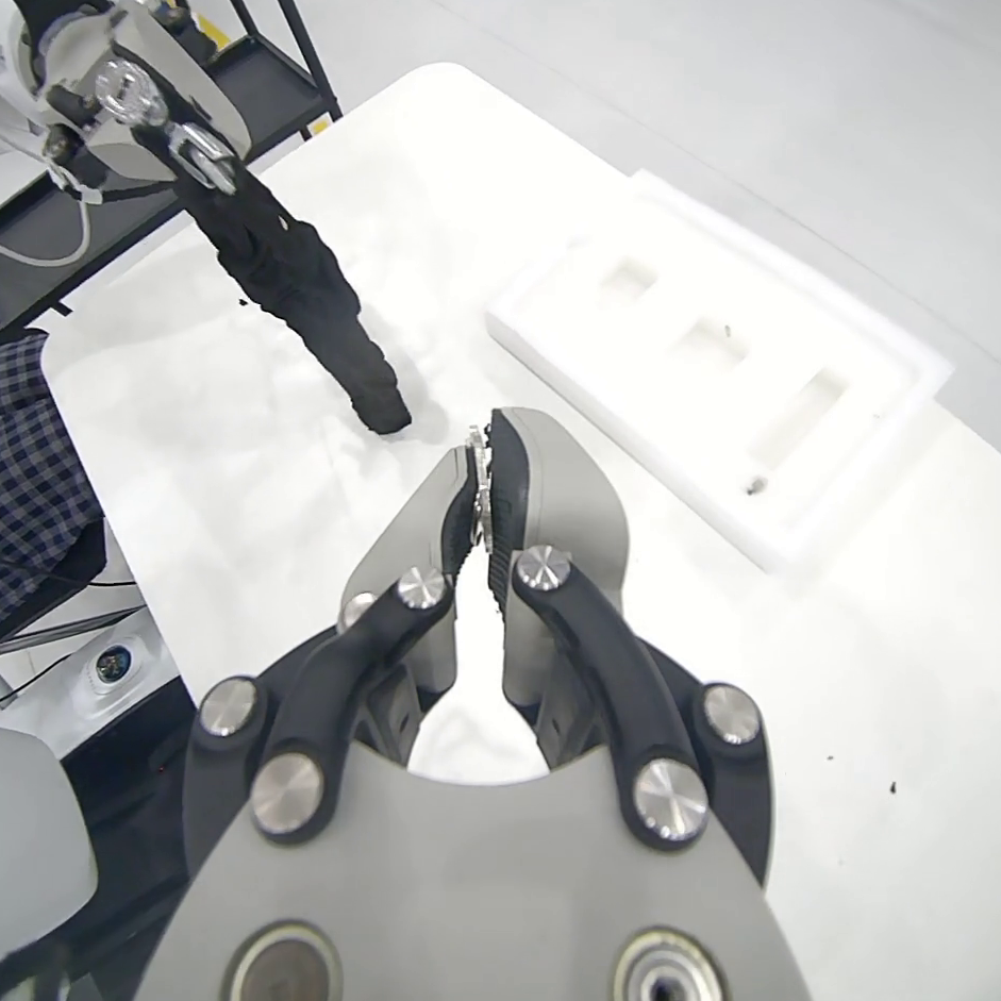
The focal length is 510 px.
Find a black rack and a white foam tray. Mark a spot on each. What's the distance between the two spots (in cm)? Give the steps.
Black rack: at (280, 97), depth ≈ 96.1 cm
White foam tray: at (723, 362), depth ≈ 39.8 cm
Gap in the image plane ≈ 85.5 cm
Depth gap = 96.1 - 39.8 = 56.3 cm
Distance = √(gap in the image plane² + depth gap²) = √(85.5² + 56.3²) = 102.4 cm
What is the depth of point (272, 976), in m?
0.044
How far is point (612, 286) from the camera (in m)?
0.434
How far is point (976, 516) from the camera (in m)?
0.353
